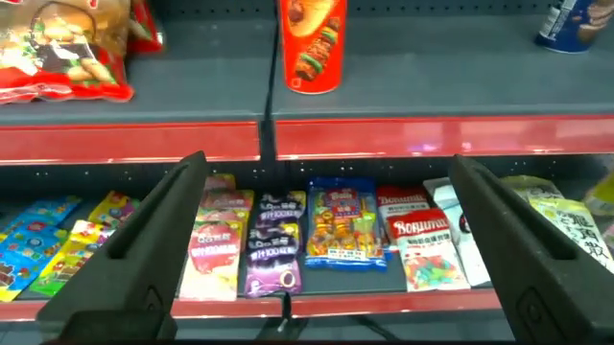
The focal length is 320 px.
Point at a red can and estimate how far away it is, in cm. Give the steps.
Pixel: (313, 42)
Opposite edges: (282, 46), (342, 46)
Apparent span = 342 - 282 = 60 px
Actual span ≈ 6.2 cm
Distance = focal length · actual span / apparent span = 320 · 6.2 / 60 = 33.1 cm
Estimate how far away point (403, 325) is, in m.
0.930
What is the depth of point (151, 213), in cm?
9.4
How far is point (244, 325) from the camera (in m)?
0.902
